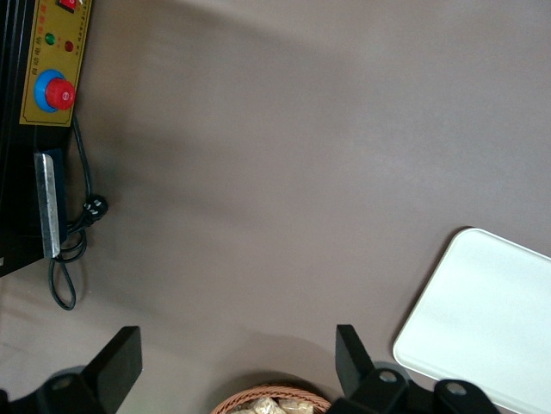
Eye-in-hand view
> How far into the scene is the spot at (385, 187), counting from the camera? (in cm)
50.2
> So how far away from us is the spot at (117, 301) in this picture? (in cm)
56.9
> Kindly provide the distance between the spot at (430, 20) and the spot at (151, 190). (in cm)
47.1
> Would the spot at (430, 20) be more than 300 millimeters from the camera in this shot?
Yes.
